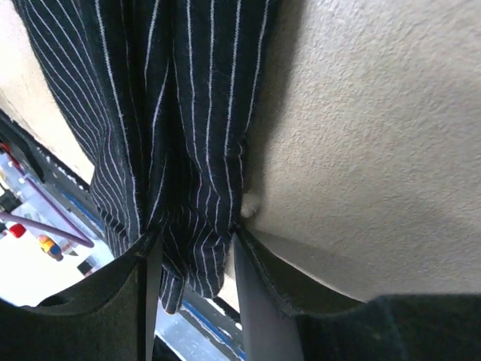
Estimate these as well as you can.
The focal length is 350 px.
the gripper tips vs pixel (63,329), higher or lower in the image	higher
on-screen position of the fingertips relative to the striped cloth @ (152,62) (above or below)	below
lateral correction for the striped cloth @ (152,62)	left
